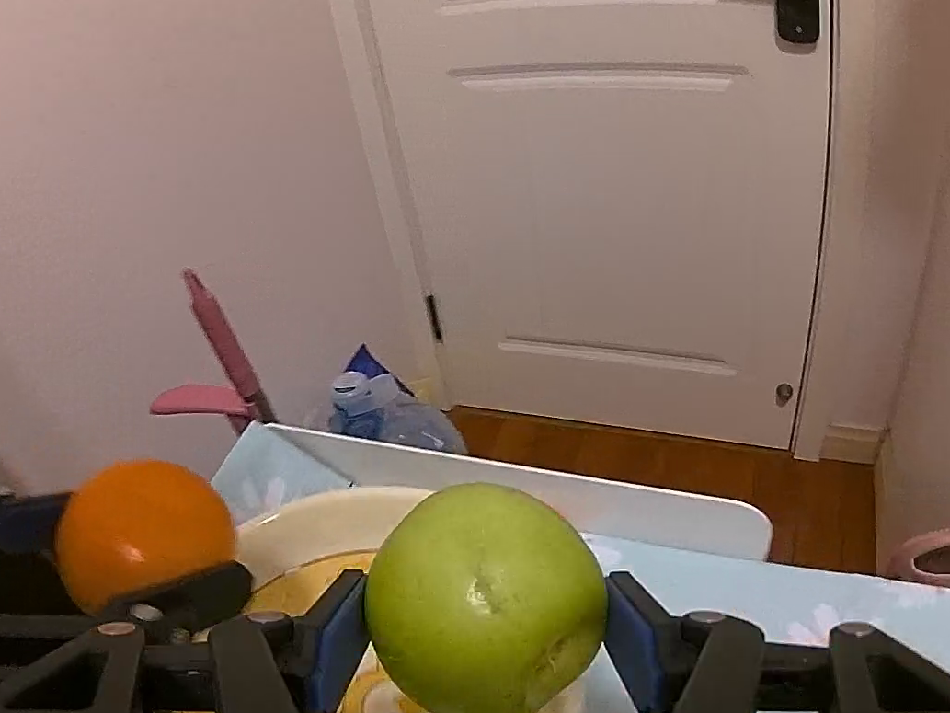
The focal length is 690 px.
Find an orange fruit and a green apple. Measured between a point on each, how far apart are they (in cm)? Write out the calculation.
Orange fruit: pixel (147, 523), depth ≈ 17.9 cm
Green apple: pixel (484, 593), depth ≈ 11.6 cm
Offset in the image plane ≈ 9.6 cm
Depth offset = 17.9 − 11.6 = 6.3 cm
Total distance = √(offset in the image plane² + depth offset²) = √(9.6² + 6.3²) = 11.5 cm
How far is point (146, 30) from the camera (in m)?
0.70
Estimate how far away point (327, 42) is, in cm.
103.6
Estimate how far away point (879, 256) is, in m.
0.98
